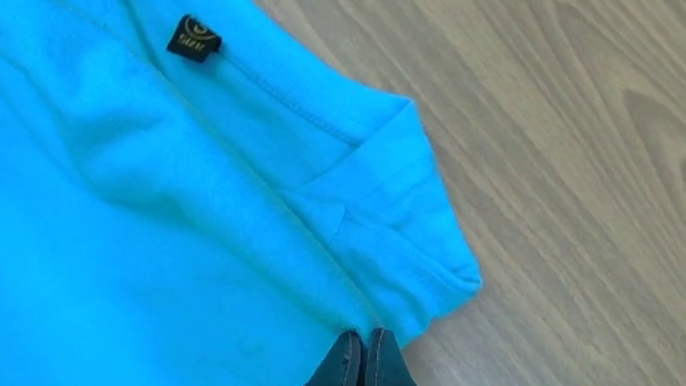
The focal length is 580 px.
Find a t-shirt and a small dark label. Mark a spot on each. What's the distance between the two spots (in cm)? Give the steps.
T-shirt: pixel (155, 229), depth ≈ 19.5 cm
Small dark label: pixel (195, 40), depth ≈ 21.2 cm
Difference across the image ≈ 7.1 cm
Depth difference = 21.2 − 19.5 = 1.7 cm
Distance = √(difference across the image² + depth difference²) = √(7.1² + 1.7²) = 7.3 cm
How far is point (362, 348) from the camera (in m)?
0.13
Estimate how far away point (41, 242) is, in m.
0.19
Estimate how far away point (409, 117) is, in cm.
21.8
